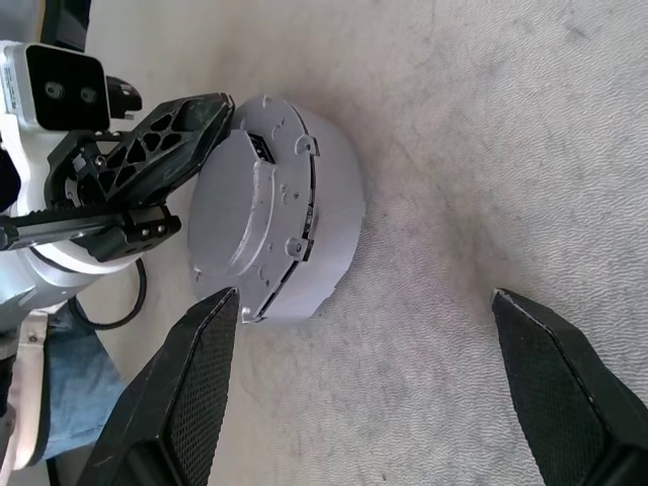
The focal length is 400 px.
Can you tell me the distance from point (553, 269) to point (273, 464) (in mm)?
142

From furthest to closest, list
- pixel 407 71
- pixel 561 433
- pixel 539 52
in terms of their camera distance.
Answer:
1. pixel 407 71
2. pixel 539 52
3. pixel 561 433

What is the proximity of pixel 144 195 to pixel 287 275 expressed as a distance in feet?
0.266

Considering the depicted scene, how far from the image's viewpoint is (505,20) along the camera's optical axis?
11.4 centimetres

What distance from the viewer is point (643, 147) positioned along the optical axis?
0.089 m

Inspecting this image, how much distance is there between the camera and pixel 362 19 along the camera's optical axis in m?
0.158

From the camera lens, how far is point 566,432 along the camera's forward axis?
0.070m

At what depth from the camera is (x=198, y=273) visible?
0.514 ft

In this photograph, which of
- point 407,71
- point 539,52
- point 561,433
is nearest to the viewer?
point 561,433

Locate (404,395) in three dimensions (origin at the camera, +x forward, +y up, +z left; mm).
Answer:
(128, -49, -28)

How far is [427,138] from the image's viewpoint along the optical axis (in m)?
0.130

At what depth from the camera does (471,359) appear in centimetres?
11.2

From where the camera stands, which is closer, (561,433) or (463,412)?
(561,433)

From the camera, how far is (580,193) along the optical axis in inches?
3.82

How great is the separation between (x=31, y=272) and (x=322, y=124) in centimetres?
16.2

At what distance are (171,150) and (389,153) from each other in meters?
0.084

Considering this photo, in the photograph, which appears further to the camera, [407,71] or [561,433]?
[407,71]

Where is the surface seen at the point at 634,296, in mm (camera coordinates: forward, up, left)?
(89, -12, -71)

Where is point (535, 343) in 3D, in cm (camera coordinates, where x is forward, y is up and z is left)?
(8.0, -2.1, -4.4)

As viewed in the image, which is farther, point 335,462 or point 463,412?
point 335,462

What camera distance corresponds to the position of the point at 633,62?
0.092 m

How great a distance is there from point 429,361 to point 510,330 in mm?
39

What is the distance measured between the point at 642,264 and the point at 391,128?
8.5 centimetres
